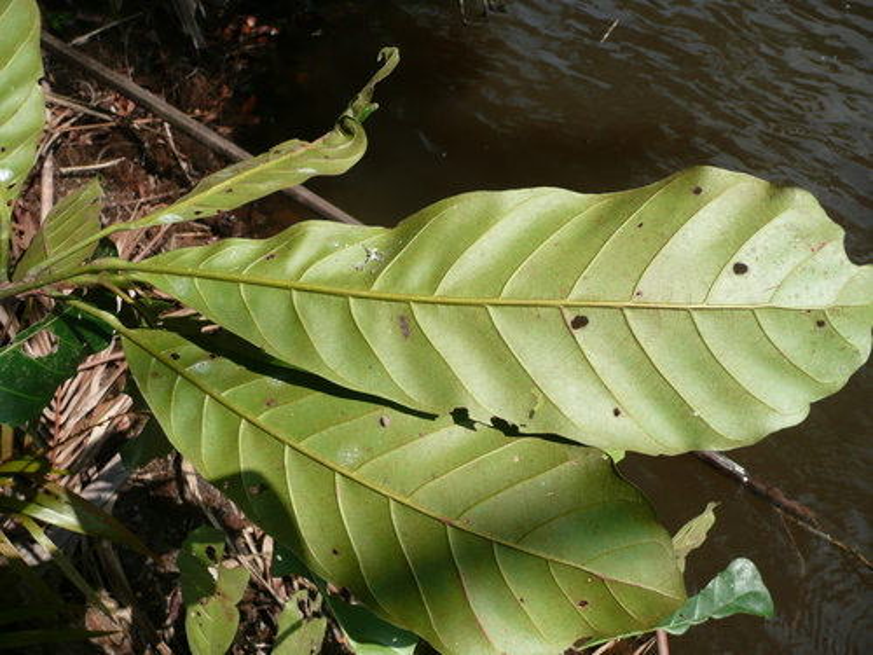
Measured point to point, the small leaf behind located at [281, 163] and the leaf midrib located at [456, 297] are 12 centimeters apart.
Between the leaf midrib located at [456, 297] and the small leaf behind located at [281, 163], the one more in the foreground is the leaf midrib.
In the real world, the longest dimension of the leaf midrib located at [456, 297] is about 28 centimeters.
